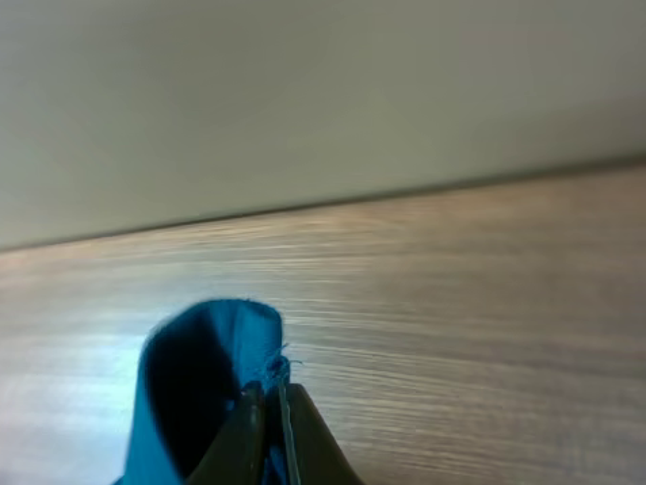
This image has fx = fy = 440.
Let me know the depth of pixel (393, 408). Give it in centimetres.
28 centimetres, roughly.
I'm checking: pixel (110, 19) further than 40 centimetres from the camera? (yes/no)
No.
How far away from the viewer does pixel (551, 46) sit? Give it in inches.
That's 7 inches.
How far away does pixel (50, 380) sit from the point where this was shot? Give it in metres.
0.38 metres or so.
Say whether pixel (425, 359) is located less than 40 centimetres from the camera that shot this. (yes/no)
Yes.
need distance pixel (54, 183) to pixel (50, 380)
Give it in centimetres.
That's roughly 20 centimetres.
